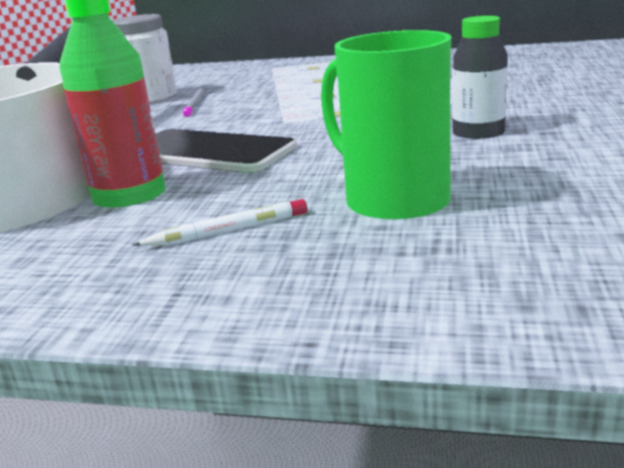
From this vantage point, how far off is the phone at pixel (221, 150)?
0.59 m
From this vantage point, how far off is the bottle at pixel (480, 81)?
0.55 m
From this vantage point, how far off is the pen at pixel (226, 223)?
0.44 m
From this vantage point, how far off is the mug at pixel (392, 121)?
0.41 m
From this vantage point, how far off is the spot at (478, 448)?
1.37 m
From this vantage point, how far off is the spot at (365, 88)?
0.41 m
